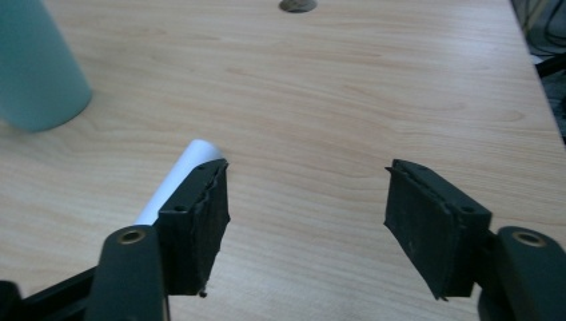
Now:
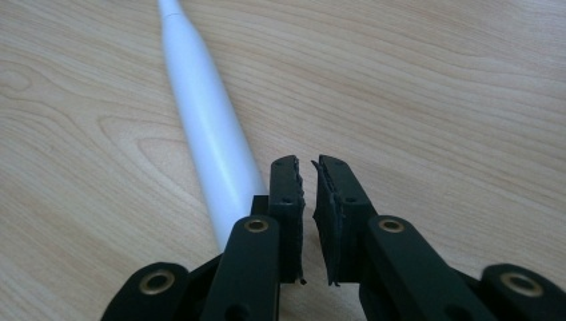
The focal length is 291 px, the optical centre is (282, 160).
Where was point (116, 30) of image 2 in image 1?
[56, 193]
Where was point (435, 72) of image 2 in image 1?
[334, 197]
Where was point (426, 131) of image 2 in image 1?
[331, 255]
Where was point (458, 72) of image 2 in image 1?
[352, 194]
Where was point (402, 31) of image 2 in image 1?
[305, 162]
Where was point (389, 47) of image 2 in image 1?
[295, 179]
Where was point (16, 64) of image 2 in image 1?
out of view
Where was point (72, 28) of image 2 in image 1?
[13, 197]
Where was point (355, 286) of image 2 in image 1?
on the gripper
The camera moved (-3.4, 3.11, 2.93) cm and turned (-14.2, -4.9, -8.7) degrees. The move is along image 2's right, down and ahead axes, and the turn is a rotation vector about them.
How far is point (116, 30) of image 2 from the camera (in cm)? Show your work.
Match in image 1: (56, 193)
Lens distortion: small
With the camera's turn undone = (56, 193) rotated by (14.2, 4.9, 8.7) degrees = (93, 89)
Parallax in y = 89 − 30 = 59 px
Pixels from centre = 89 − 160 = -71 px
Depth = (focal length × move down − pixels from centre × move ahead) / parallax = (291 × 3.11 − (-71) × 2.93) / 59 = (905.01 − (-208.03)) / 59 = 1113.04 / 59 = 18.9 cm
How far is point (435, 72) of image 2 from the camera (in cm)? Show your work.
Match in image 1: (334, 197)
Lens distortion: small
With the camera's turn undone = (334, 197) rotated by (14.2, 4.9, 8.7) degrees = (359, 134)
Parallax in x = 359 − 435 = -76 px
Pixels from centre = 359 − 282 = 77 px
Depth = (focal length × move right − pixels from centre × move ahead) / parallax = (291 × (-3.4) − 77 × 2.93) / (-76) = (-989.4 − 225.61) / (-76) = -1215.01 / (-76) = 16.0 cm
